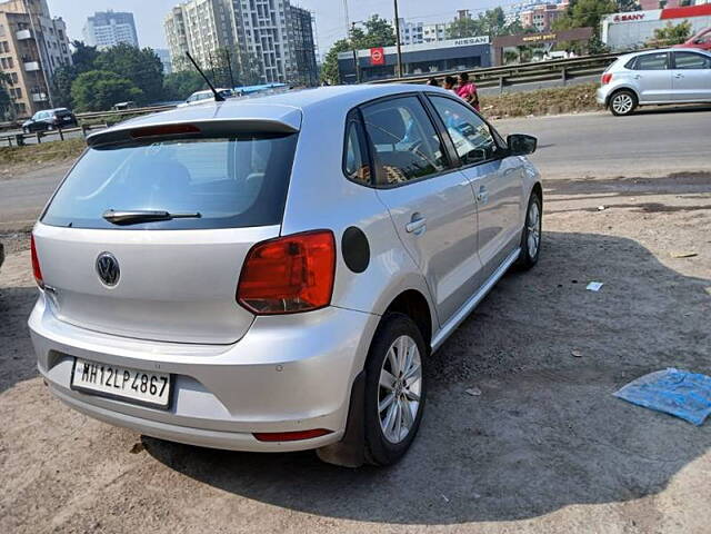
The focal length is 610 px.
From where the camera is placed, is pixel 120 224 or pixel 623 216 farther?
pixel 623 216

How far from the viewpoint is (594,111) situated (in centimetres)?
1845

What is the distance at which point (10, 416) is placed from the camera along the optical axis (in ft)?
12.2

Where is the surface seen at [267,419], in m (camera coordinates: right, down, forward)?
(-0.34, 0.59, 2.37)

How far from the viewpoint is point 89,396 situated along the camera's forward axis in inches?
106

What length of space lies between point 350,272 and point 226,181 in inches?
25.4

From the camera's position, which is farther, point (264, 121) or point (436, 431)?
point (436, 431)

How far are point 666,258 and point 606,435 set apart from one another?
3004mm

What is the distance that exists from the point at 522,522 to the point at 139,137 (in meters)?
2.41

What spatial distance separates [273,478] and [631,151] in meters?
10.3

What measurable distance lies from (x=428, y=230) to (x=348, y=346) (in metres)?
0.97

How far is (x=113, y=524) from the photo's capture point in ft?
8.77

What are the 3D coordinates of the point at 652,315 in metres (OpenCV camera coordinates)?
(2.11, 0.34, 4.31)

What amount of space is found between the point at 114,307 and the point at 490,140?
306cm

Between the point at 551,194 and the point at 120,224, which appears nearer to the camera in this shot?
the point at 120,224

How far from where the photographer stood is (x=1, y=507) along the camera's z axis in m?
2.86

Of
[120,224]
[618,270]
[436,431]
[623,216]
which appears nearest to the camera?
[120,224]

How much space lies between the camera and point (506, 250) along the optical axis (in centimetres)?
467

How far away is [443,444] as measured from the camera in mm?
3045

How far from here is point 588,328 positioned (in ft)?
13.8

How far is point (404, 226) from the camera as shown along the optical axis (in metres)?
2.93

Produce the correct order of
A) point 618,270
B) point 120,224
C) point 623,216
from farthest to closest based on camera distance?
point 623,216 → point 618,270 → point 120,224

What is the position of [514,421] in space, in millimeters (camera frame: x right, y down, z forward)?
(836, 807, 3186)
